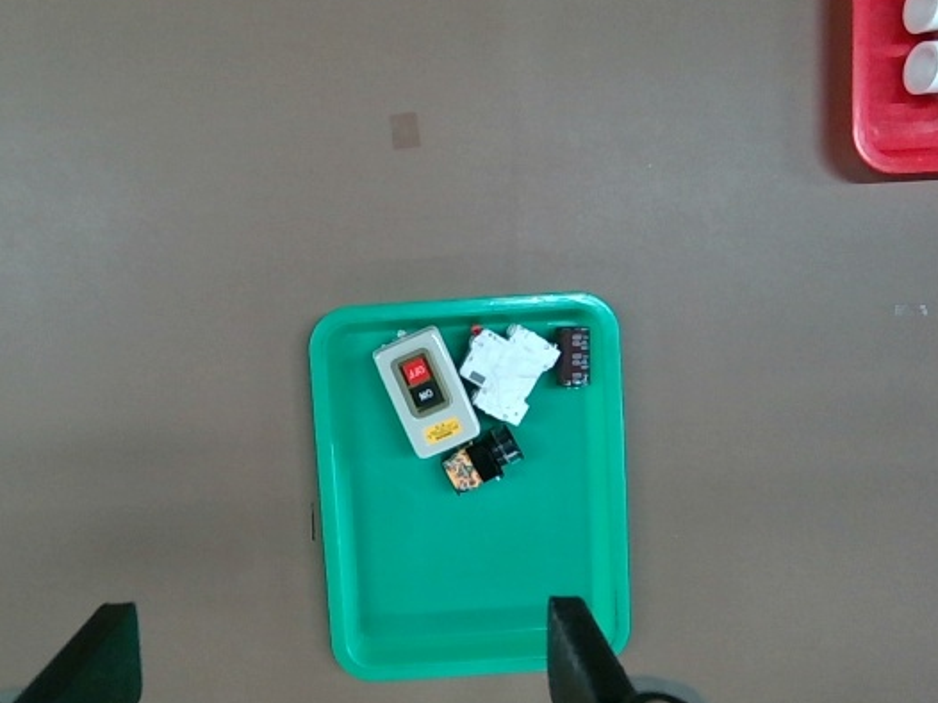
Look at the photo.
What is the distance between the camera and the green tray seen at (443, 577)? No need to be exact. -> about 0.63 m
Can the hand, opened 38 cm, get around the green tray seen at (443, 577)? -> yes
